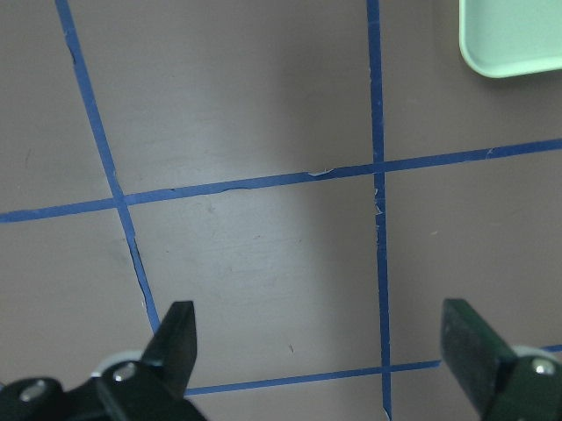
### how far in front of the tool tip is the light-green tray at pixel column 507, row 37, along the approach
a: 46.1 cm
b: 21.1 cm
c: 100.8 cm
b: 21.1 cm

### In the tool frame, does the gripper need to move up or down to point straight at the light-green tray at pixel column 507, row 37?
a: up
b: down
a: up

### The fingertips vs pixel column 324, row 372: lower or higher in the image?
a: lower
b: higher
b: higher

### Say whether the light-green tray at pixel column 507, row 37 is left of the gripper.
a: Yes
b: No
b: No

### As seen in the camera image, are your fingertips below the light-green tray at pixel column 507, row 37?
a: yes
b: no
a: yes

